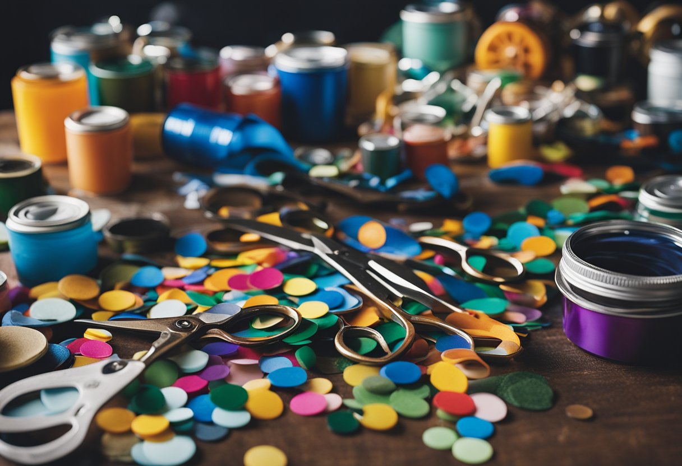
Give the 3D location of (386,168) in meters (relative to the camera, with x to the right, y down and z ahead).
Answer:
(0.05, -0.06, 0.77)

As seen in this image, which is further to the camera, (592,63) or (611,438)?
(592,63)

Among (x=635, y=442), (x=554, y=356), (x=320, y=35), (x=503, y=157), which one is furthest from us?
(x=320, y=35)

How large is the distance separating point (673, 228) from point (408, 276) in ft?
0.60

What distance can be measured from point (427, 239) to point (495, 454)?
246mm

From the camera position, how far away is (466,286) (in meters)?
0.58

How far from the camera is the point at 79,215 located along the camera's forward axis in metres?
0.61

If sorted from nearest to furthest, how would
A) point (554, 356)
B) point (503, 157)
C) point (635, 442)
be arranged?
point (635, 442), point (554, 356), point (503, 157)

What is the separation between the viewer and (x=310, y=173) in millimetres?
791

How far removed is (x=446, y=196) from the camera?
2.36ft

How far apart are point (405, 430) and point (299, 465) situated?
7cm

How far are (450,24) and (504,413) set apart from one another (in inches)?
25.1

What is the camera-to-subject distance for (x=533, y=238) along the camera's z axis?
653 mm

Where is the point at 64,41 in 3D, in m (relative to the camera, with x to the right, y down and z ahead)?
(-0.32, -0.22, 0.90)

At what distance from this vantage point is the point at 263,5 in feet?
3.97

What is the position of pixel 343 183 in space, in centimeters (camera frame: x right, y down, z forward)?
(0, -5, 73)

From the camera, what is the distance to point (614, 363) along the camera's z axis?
50cm

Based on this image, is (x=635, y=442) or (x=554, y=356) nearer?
(x=635, y=442)

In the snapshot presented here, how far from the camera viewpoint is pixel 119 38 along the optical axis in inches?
35.9

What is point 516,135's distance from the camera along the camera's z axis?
0.81 m

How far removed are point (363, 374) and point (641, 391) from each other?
0.55 ft

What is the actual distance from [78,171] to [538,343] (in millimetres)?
472
